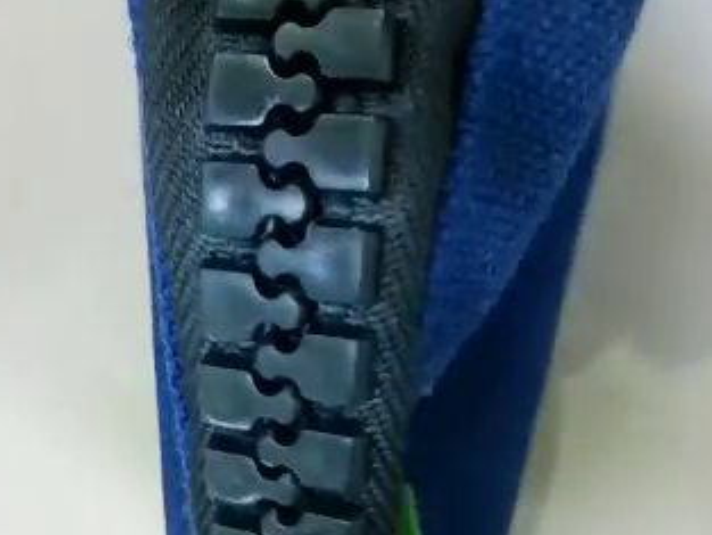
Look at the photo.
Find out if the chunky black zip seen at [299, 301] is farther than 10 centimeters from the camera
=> nope
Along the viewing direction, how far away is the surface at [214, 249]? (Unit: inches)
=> roughly 2.3 inches
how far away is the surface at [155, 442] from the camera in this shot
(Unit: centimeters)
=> roughly 18.4 centimeters
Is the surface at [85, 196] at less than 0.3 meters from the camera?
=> yep
